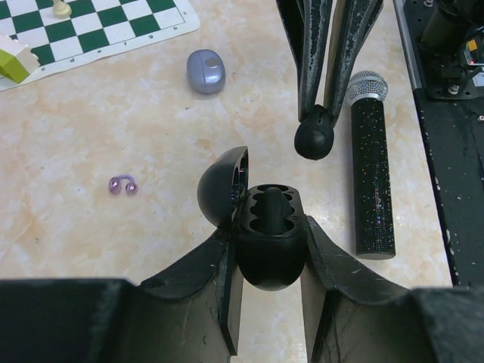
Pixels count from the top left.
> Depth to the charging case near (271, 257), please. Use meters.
The charging case near (271, 257) appears at a camera distance of 0.10 m.
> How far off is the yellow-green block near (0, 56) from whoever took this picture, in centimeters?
Looking through the camera, the yellow-green block near (0, 56) is about 40 cm away.
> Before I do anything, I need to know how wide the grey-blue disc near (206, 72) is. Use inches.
The grey-blue disc near (206, 72) is roughly 2 in across.
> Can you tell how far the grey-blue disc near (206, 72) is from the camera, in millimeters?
The grey-blue disc near (206, 72) has a depth from the camera of 412 mm.
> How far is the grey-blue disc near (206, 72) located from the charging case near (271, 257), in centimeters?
Measured in 3D, the distance from the grey-blue disc near (206, 72) to the charging case near (271, 257) is 36 cm.
